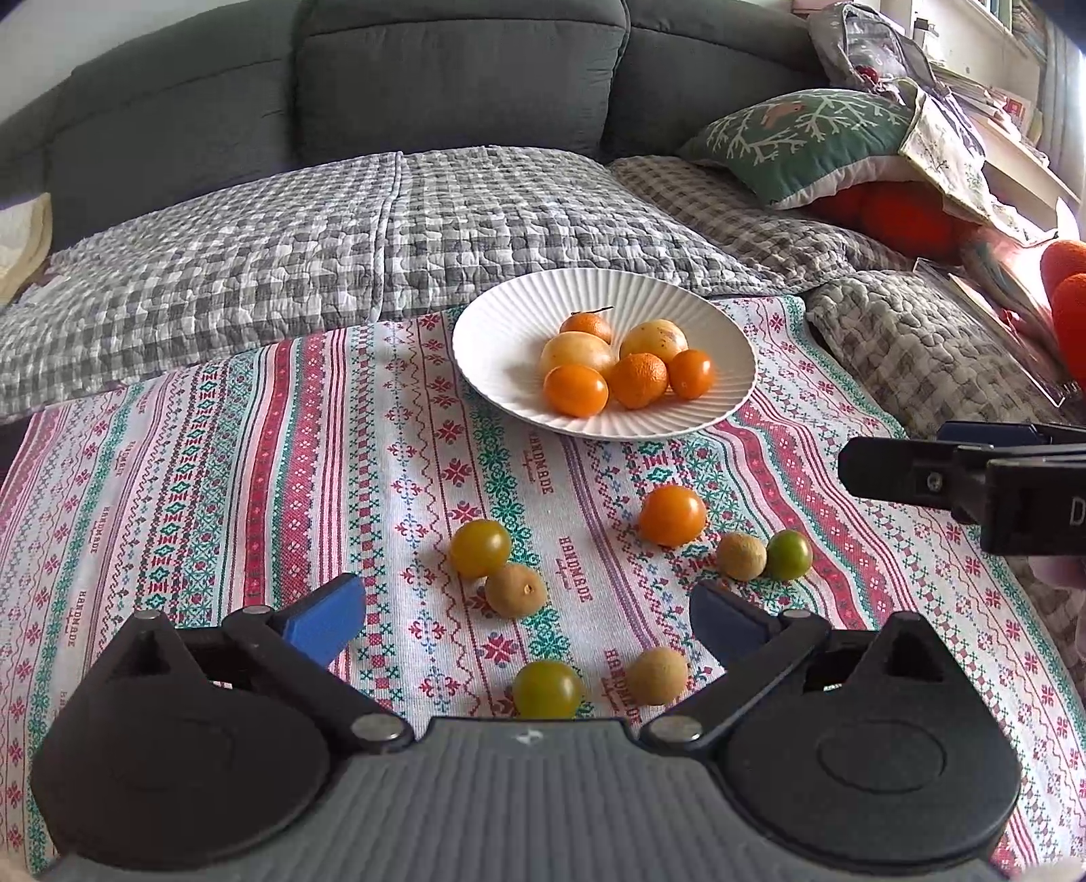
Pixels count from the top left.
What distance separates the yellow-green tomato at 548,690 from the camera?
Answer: 19.4 centimeters.
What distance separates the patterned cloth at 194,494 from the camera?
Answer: 28.3 centimeters.
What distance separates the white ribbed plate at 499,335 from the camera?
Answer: 36.6 centimeters.
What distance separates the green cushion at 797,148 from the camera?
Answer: 46.2 centimeters.
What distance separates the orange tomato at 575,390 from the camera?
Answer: 29.3 centimeters.
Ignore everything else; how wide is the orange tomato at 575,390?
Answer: 3.8 centimeters.
